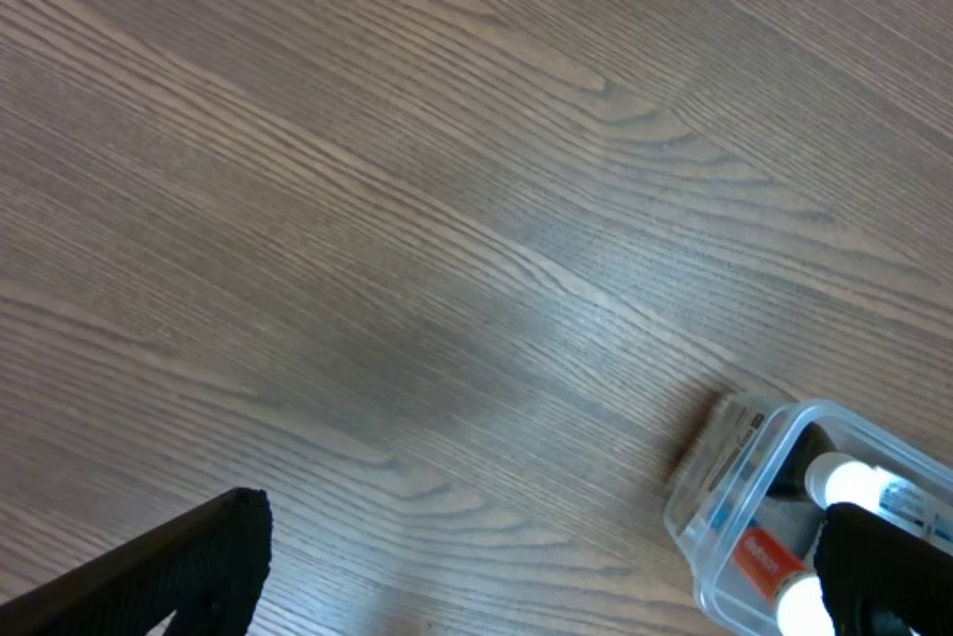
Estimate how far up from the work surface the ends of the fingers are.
around 28.3 centimetres

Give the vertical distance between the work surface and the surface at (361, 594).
around 0.0 centimetres

